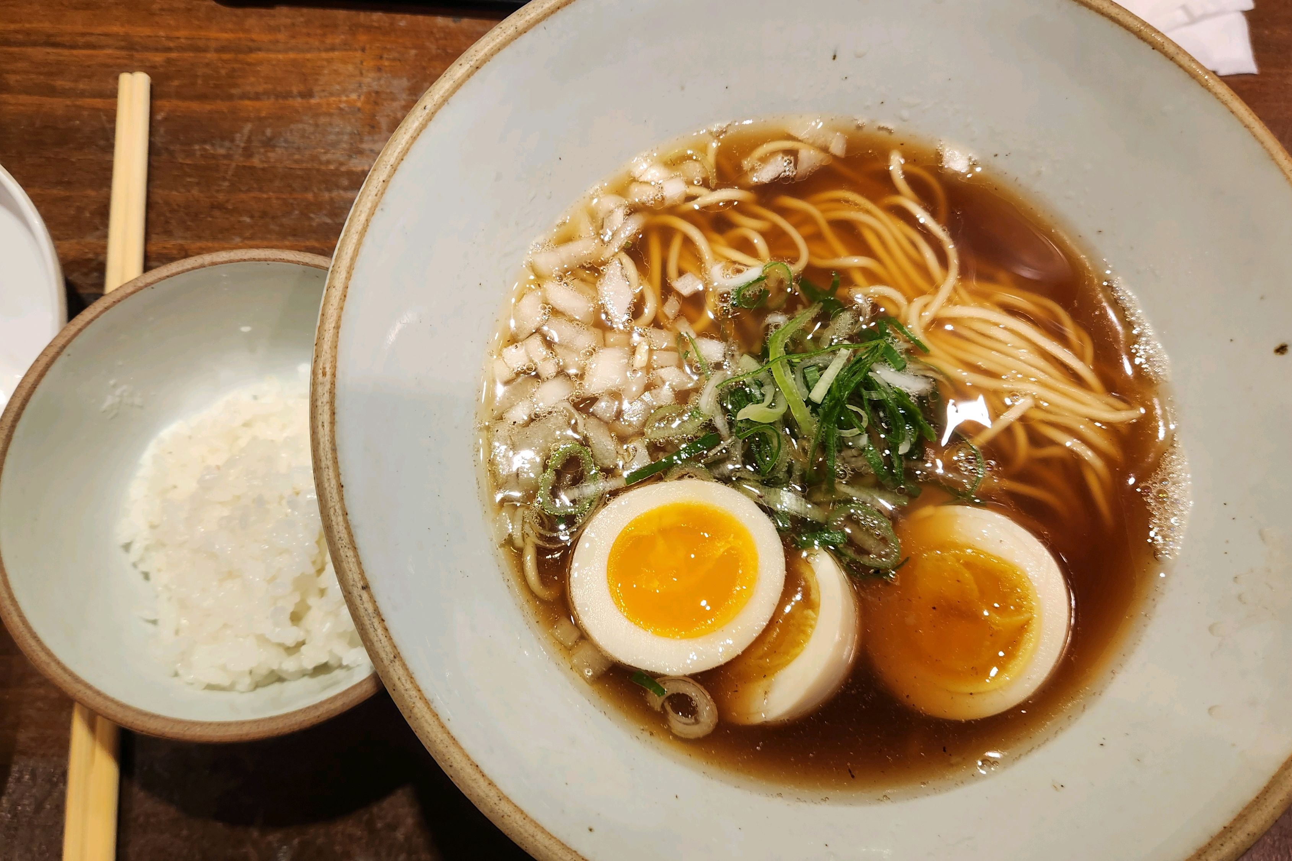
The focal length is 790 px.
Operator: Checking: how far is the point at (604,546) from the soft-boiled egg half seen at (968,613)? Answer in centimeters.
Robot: about 8.0 cm
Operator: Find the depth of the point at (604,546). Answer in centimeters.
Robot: about 16.9 cm
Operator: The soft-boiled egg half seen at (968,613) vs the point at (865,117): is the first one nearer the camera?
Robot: yes
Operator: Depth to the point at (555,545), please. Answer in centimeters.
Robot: about 17.6 cm
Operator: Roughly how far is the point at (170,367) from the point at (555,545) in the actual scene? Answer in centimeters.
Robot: about 10.8 cm
